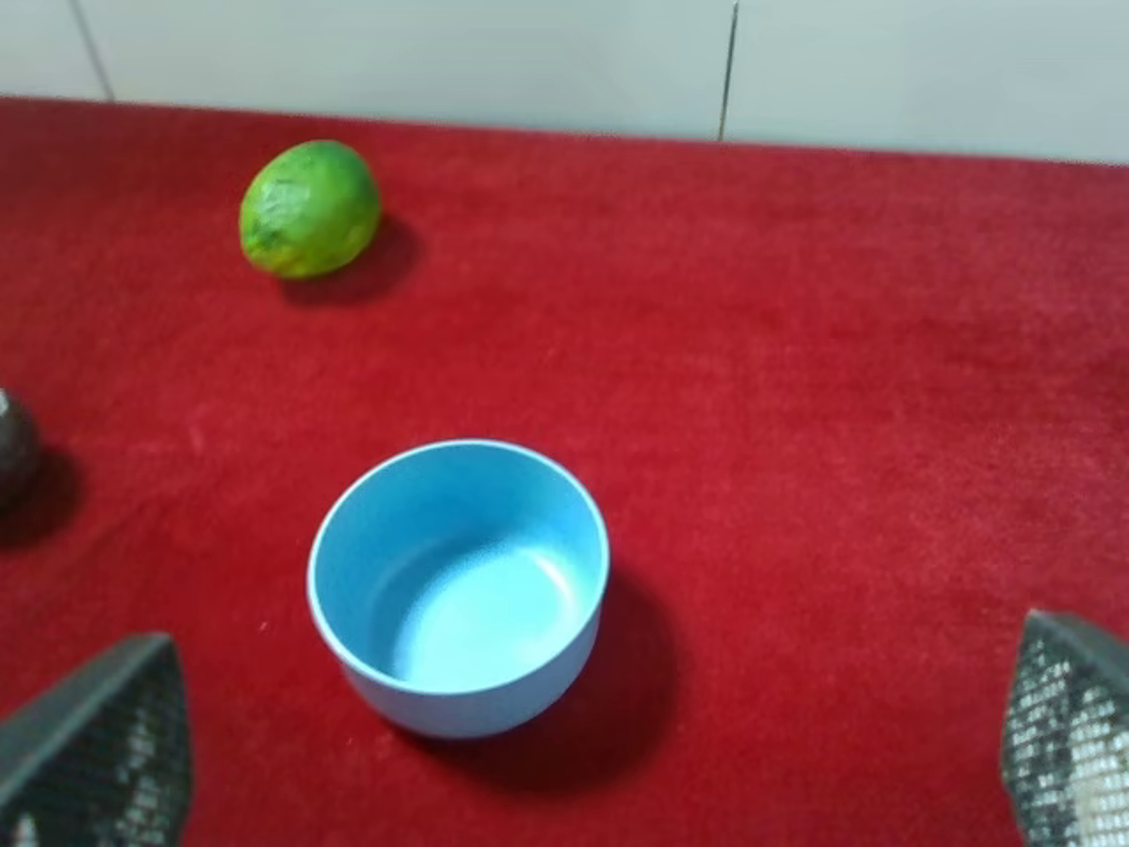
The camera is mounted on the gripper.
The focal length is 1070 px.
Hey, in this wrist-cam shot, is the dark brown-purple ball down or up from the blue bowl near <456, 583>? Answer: up
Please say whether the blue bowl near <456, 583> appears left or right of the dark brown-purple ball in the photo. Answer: right
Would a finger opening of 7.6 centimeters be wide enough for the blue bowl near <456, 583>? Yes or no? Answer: No
